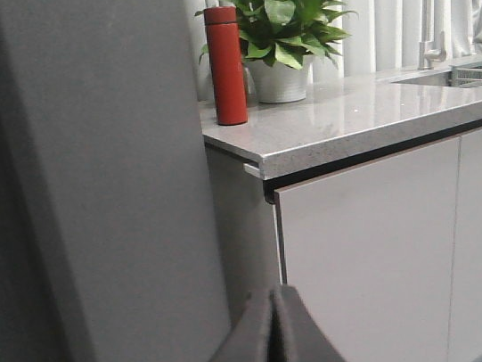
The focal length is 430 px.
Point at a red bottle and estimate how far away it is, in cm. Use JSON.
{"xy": [226, 64], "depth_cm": 90.8}
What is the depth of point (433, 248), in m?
1.094
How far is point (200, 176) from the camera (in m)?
0.654
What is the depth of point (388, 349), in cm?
106.8
